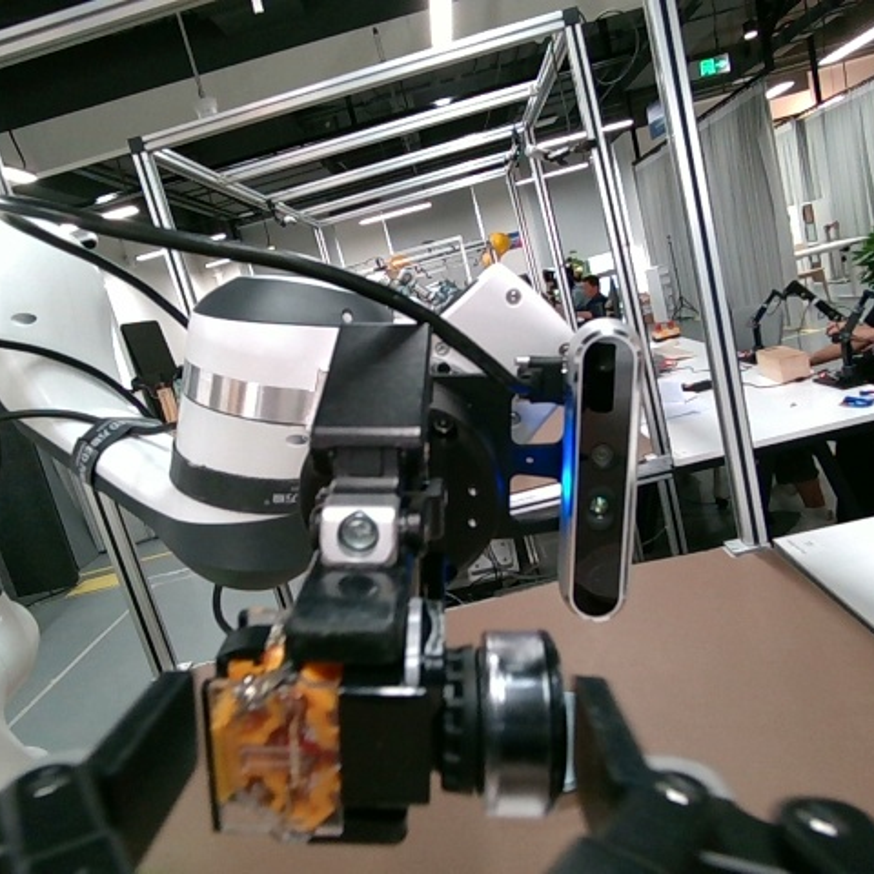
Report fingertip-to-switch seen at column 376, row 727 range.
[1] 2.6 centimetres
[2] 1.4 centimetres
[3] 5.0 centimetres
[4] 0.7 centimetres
[1]
